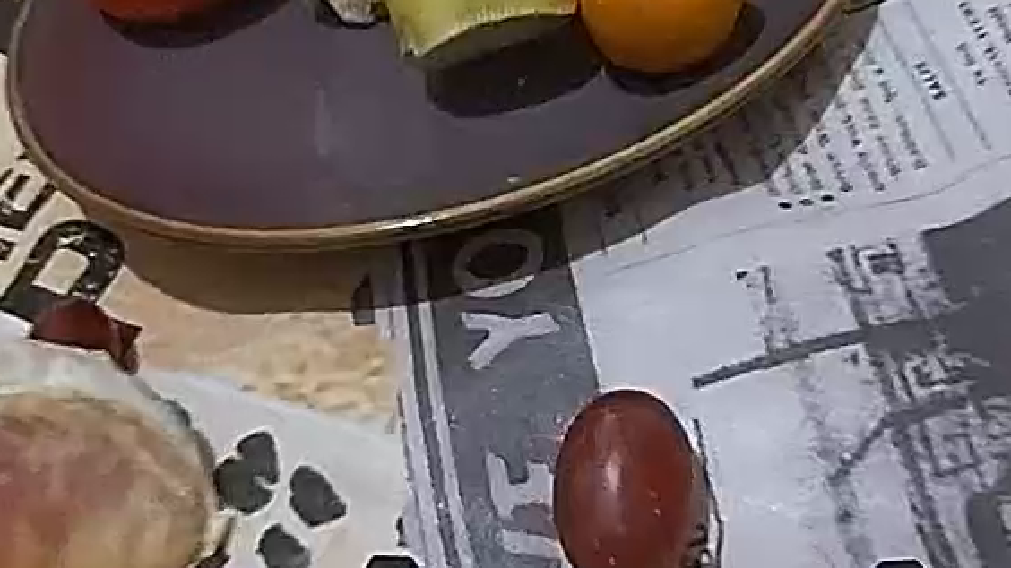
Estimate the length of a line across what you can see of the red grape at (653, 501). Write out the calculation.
True size ≈ 2.2 cm
Edges: (553, 501), (708, 501)
Apparent size = 708 - 553 = 155 px
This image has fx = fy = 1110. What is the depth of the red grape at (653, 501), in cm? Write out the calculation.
Distance = focal length × true size / apparent size = 1110 × 2.2 / 155 = 15.8 cm
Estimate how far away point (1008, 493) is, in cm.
15.5
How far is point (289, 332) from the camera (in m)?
0.188
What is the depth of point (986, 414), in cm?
16.2
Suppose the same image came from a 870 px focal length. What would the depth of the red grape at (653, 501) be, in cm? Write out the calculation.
Distance = focal length × true size / apparent size = 870 × 2.2 / 155 = 12.3 cm
